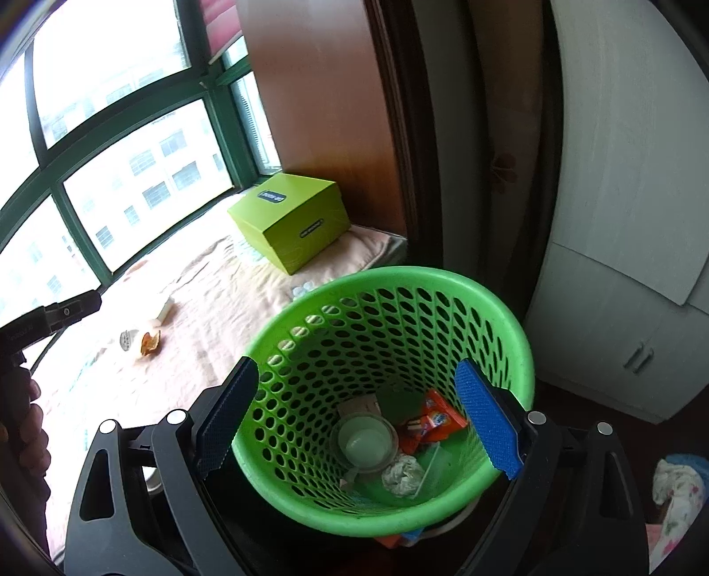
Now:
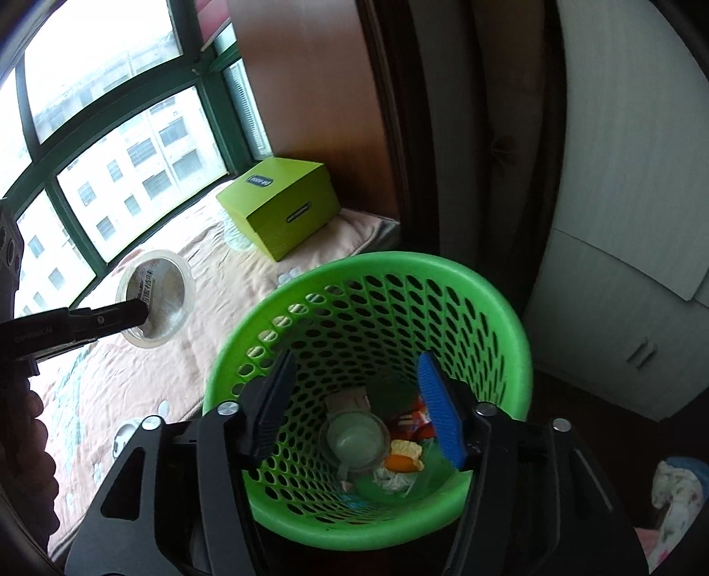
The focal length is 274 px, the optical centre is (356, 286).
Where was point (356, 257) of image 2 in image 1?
[369, 271]
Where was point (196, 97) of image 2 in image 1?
[204, 110]
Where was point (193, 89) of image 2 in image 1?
[200, 102]
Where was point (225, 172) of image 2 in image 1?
[230, 185]
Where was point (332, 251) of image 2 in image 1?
[344, 266]
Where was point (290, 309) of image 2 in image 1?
[307, 320]
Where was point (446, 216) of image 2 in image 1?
[449, 232]
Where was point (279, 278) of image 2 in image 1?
[294, 291]
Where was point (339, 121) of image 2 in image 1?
[350, 141]
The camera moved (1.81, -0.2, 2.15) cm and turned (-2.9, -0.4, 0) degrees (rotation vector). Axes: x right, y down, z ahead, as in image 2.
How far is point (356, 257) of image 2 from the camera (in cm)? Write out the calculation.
Same point in image 1: (369, 271)
Lens distortion: small
Corrected for the turn = (369, 271) rotated by (2.9, 0.4, 0) degrees = (371, 257)
Disparity in x = 371 - 356 = 15 px
Pixels from centre = 371 - 356 = 15 px
Depth = (focal length · move right - pixels from centre · move ahead) / disparity = (274 · 1.81 - 15 · 2.15) / 15 = (495.94 - 32.25) / 15 = 463.69 / 15 = 30.9 cm
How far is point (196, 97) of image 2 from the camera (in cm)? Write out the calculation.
Same point in image 1: (204, 110)
Lens distortion: too large to triangulate
Depth ≈ 64.5 cm
